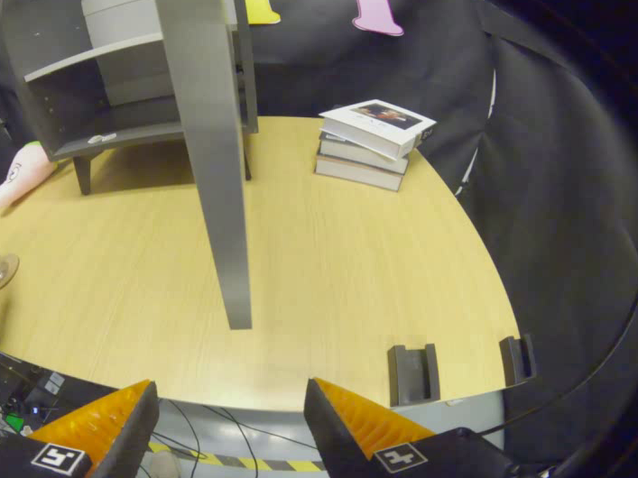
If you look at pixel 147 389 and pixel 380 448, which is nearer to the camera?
pixel 380 448

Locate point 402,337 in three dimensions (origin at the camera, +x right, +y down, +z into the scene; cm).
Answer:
(9.9, 11.7, 29.8)

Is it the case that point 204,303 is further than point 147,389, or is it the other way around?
point 204,303

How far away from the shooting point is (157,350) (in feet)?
0.787

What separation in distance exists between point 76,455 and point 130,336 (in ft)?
0.819

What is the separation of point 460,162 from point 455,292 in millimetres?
880

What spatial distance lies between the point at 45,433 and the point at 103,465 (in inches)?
1.27

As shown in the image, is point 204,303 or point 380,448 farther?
point 204,303

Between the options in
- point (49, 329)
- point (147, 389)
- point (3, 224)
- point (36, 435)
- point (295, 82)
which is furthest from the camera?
point (295, 82)

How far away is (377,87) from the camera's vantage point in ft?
2.668

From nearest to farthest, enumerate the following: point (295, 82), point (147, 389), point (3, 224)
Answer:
point (147, 389) < point (3, 224) < point (295, 82)

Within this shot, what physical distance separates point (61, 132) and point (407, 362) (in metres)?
0.681

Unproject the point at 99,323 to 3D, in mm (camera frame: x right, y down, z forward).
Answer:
(-244, 106, 247)

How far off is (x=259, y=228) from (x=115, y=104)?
0.567m

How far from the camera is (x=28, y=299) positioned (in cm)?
24.1

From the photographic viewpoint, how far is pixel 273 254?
14.26 inches

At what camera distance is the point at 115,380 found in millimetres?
203

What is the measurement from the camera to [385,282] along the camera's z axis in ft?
1.159

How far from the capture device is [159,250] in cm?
34.2

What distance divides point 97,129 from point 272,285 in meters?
0.474

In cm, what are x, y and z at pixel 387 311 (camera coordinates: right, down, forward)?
(8.3, 9.0, 32.2)

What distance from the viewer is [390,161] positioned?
48.7 cm

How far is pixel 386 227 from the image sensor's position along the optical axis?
0.433 meters
